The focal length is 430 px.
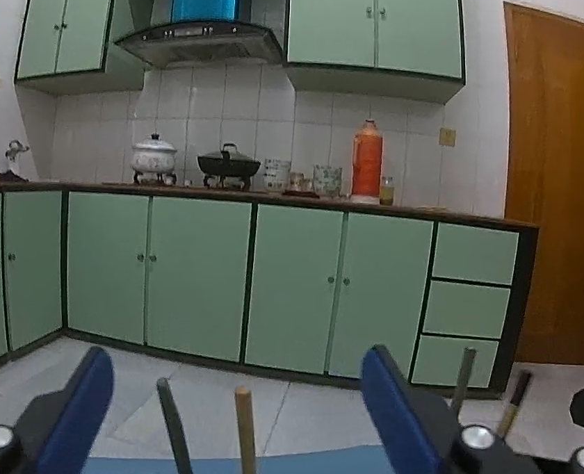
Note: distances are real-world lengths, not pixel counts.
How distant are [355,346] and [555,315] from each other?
135.5cm

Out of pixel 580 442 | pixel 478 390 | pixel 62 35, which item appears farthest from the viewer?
pixel 62 35

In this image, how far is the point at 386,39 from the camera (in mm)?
1683

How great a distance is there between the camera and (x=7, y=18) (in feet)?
5.87

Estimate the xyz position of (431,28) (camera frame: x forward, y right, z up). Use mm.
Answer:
(1648, 631, 904)

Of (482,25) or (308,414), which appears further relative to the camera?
(482,25)

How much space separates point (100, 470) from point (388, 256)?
1436mm

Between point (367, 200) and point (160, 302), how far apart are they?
3.292 feet

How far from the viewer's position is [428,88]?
6.121 ft

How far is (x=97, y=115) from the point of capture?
2370 millimetres

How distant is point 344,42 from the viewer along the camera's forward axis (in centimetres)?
170.9

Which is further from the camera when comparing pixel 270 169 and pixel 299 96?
pixel 299 96

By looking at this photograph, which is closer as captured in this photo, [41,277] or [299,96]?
[41,277]

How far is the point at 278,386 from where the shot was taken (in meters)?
1.73

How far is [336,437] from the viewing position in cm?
138.4

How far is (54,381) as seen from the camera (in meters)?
1.46

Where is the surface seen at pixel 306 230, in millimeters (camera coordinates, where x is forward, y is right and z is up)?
(1713, 60, 27)

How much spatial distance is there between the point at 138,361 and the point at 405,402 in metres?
1.93

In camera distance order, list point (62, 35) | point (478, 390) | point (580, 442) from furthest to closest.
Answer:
point (62, 35), point (478, 390), point (580, 442)

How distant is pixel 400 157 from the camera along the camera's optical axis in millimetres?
2174

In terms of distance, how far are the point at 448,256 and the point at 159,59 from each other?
1.77 metres

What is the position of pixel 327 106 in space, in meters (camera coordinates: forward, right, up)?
(2.195, 0.196, 0.687)

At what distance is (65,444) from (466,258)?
68.33 inches
